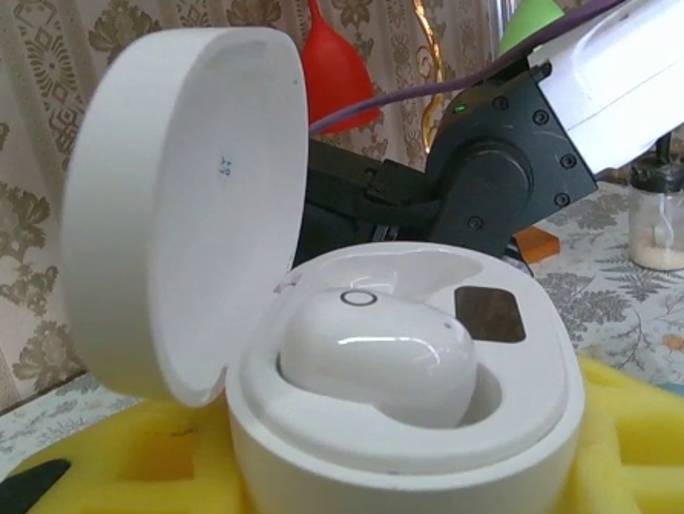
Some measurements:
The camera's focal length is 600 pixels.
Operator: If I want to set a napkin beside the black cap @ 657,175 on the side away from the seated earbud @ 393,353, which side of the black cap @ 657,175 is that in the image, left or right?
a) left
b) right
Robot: b)
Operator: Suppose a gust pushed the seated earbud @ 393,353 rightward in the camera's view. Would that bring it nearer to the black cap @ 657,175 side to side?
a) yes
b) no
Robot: a)
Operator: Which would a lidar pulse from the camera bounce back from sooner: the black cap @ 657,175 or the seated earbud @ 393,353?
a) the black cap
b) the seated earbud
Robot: b)
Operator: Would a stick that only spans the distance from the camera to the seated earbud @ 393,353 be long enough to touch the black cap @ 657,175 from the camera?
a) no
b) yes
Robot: a)
